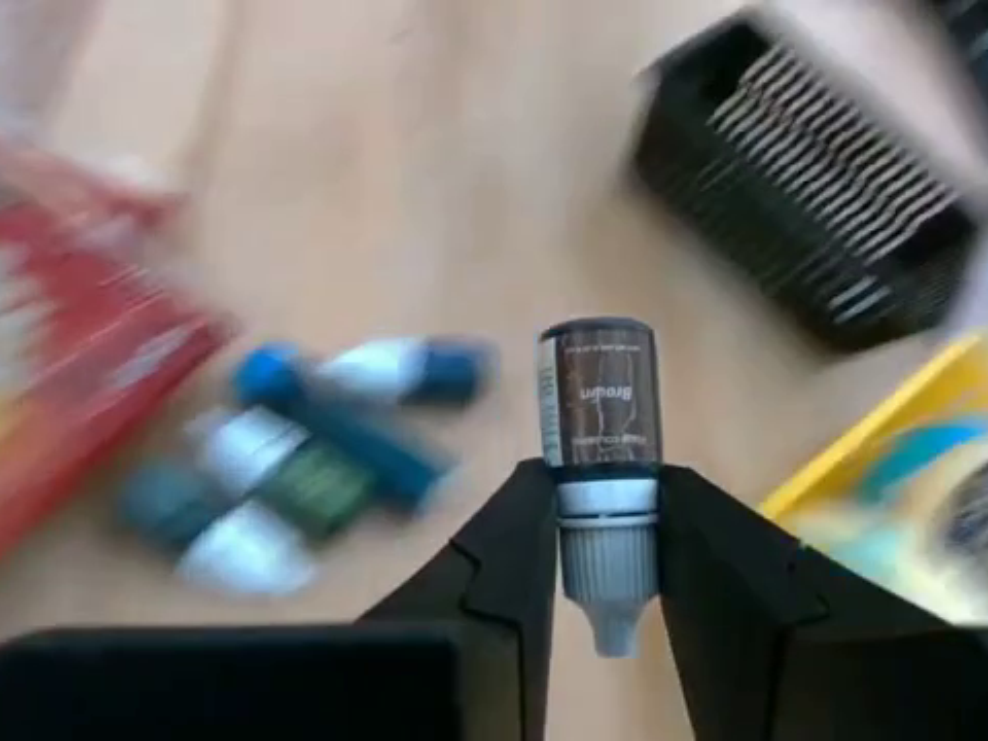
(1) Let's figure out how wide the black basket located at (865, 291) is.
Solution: 150 mm.
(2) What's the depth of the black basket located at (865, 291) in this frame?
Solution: 253 mm.
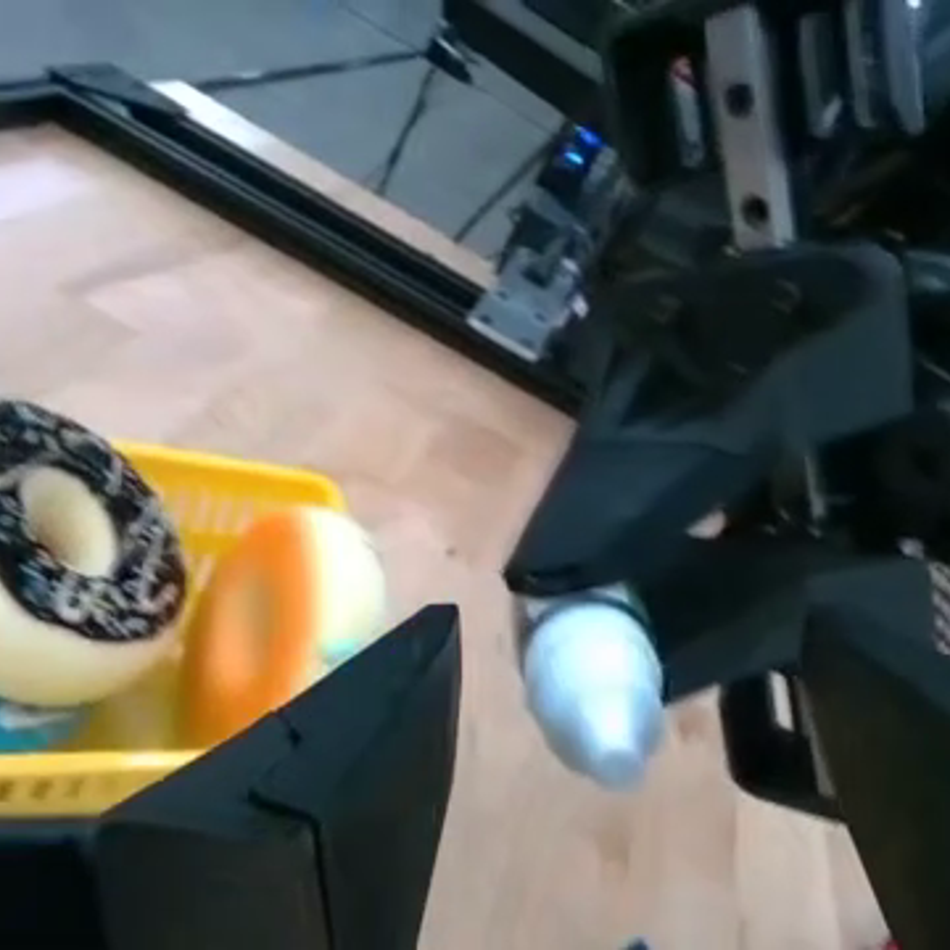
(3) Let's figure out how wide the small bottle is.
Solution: 16 mm.
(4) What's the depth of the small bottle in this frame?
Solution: 105 mm.
